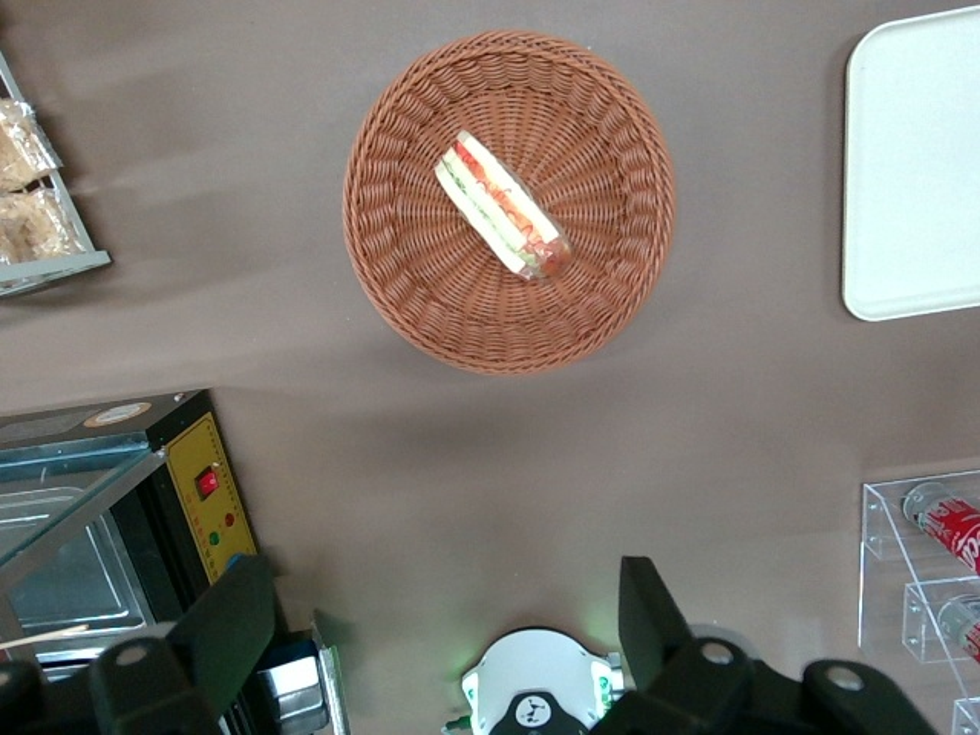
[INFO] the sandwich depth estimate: 18 inches
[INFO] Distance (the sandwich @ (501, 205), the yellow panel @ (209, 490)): 17 inches
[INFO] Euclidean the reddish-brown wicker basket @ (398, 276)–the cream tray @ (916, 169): 20 inches
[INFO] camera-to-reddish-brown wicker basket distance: 23 inches
